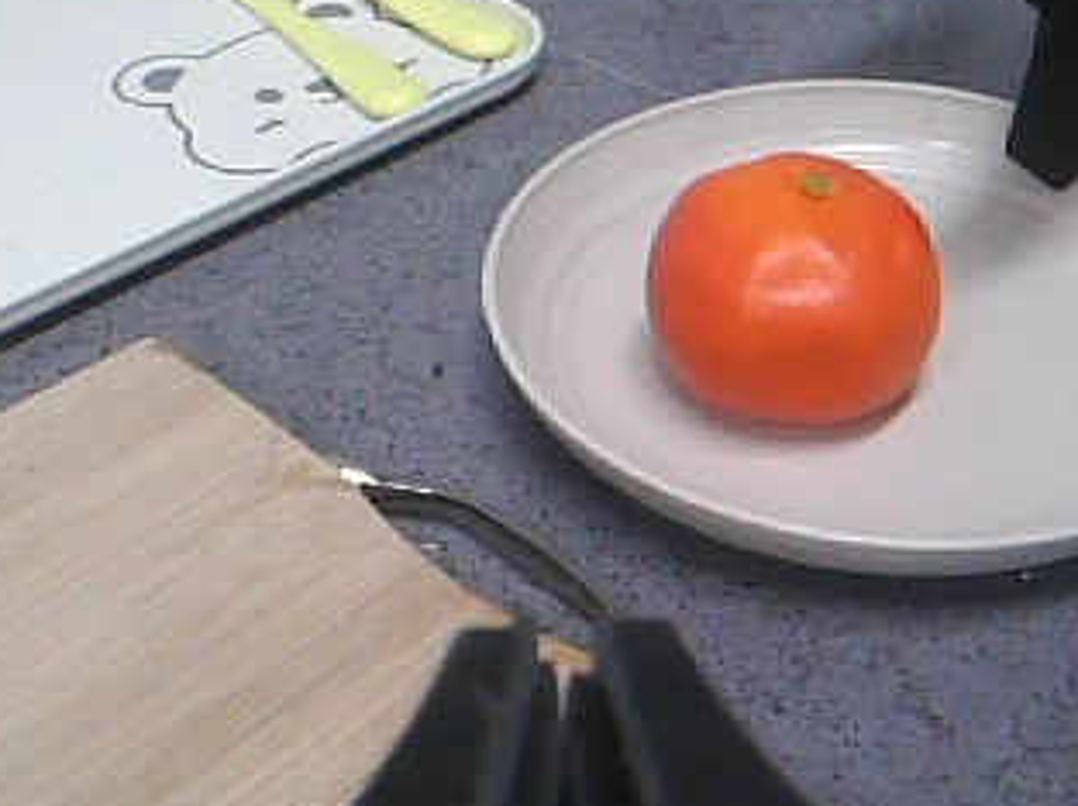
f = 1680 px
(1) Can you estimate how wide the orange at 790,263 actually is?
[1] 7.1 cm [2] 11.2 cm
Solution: [1]
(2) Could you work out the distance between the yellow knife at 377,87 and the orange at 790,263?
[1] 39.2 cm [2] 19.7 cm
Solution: [2]
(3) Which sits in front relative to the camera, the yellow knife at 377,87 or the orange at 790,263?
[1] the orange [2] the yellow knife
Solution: [1]
